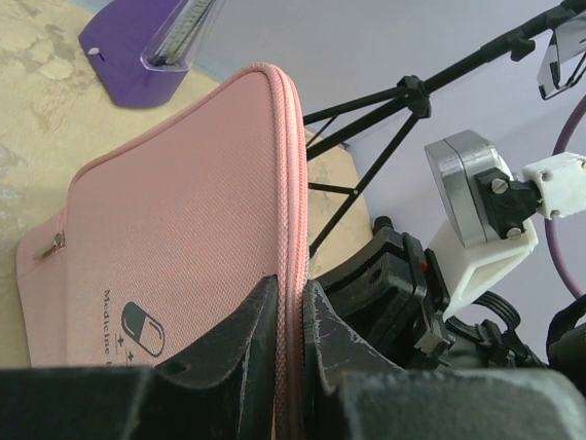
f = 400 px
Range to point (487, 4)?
It's 27.6 in away.
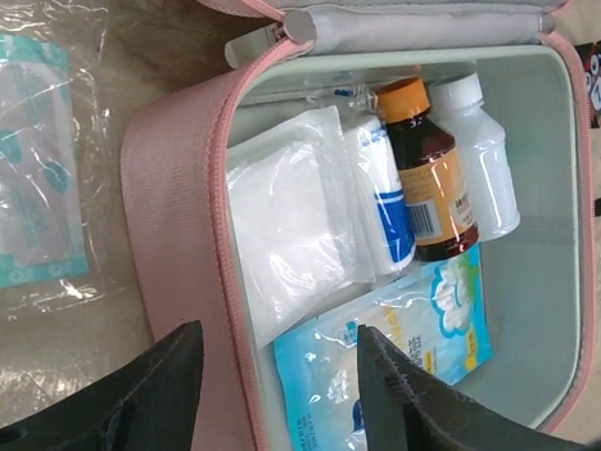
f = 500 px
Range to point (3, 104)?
It's 7.0 in away.
